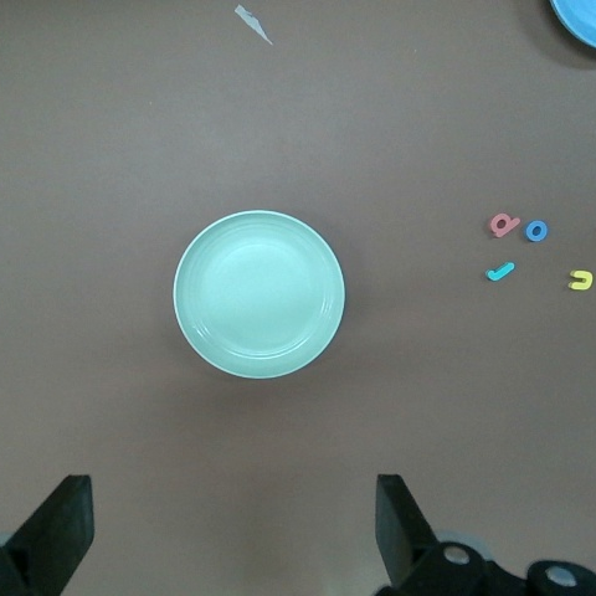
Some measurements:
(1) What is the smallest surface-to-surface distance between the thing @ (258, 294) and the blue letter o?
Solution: 8.9 inches.
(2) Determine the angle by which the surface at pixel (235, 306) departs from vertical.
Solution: 89 degrees.
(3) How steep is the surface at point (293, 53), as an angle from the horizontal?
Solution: 0 degrees.
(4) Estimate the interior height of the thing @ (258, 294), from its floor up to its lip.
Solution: 0.8 inches.
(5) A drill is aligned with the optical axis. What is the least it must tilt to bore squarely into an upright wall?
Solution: 79 degrees.
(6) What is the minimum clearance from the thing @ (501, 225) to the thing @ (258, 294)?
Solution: 7.3 inches.
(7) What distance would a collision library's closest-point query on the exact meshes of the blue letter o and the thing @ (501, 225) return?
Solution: 0.4 inches.
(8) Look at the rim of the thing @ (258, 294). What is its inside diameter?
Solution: 7.3 inches.
